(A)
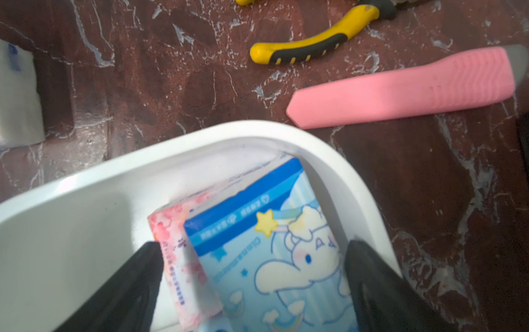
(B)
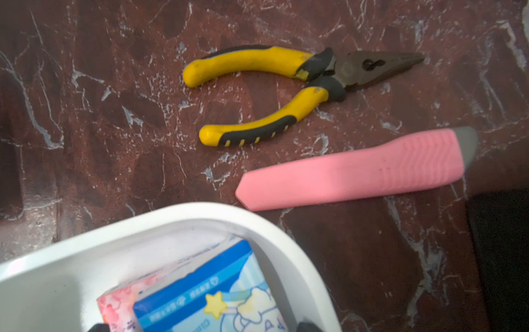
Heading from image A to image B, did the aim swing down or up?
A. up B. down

A. up

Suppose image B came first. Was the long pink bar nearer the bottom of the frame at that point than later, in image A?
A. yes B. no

A. yes

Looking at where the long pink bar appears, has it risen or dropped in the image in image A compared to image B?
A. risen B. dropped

A. risen

